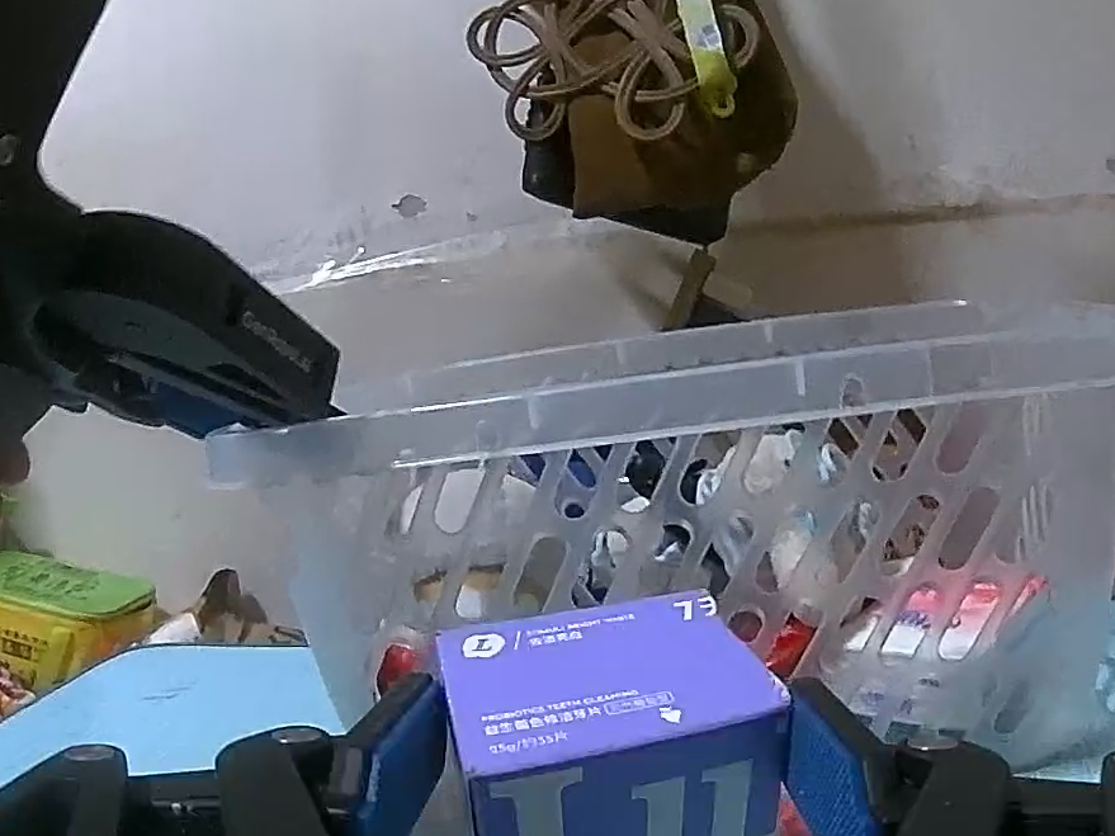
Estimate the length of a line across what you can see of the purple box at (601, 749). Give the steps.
Physical span ~ 4.2 cm
Edges: (464, 777), (785, 713)
Apparent span = sqrt((785 - 464)**2 + (777 - 713)**2) = 327 px
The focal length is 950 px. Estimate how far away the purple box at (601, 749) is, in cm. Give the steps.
Depth = focal length * physical span / apparent span = 950 * 4.2 / 327 = 12.2 cm
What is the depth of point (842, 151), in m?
1.099
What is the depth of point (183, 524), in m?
1.173
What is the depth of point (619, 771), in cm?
11.7
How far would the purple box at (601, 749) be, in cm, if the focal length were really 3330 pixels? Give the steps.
Depth = focal length * physical span / apparent span = 3330 * 4.2 / 327 = 42.8 cm
